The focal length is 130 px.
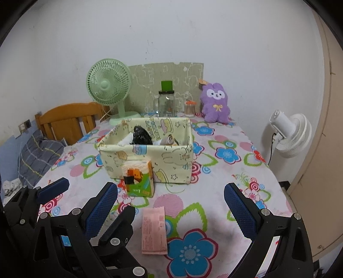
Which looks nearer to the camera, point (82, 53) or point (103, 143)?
point (103, 143)

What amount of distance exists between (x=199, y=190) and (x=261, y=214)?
0.696 feet

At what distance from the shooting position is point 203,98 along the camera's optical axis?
23.45 inches

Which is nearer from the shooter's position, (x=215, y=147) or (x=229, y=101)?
(x=215, y=147)

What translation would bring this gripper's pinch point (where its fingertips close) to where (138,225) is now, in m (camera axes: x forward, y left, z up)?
(0.071, 0.057, -0.104)

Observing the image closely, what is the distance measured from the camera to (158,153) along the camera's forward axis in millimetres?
240

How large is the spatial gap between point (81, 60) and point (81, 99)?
0.914ft

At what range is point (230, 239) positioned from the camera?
16.4cm

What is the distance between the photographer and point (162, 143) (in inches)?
12.20

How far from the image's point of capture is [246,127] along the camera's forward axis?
0.729m

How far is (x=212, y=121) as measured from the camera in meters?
0.578

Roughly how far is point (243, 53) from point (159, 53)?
46.3cm

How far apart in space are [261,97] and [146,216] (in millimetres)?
830

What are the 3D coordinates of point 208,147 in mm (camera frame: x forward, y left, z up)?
(408, -118, -3)

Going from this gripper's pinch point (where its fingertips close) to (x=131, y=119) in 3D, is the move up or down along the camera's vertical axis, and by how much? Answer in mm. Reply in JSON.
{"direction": "up", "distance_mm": 115}

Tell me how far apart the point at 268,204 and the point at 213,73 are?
0.645 metres

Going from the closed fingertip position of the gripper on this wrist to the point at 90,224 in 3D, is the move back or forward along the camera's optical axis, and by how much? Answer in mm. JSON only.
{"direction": "back", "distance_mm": 70}

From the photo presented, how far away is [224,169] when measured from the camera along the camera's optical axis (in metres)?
0.316

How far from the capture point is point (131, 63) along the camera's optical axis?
0.603 meters

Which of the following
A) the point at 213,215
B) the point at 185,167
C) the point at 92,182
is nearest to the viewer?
the point at 213,215

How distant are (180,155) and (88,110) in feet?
2.557

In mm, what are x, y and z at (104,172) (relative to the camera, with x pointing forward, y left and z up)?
(321, 179, -70)

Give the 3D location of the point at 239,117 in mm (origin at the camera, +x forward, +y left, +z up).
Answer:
(703, -415, 175)

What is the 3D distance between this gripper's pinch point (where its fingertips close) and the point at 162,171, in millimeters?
140

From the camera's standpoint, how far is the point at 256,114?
677mm

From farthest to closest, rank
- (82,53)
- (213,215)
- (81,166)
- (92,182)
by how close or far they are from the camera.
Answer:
1. (82,53)
2. (81,166)
3. (92,182)
4. (213,215)

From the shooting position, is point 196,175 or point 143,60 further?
point 143,60
